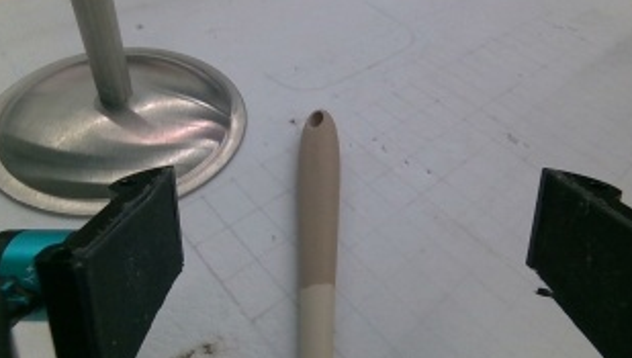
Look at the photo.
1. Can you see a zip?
no
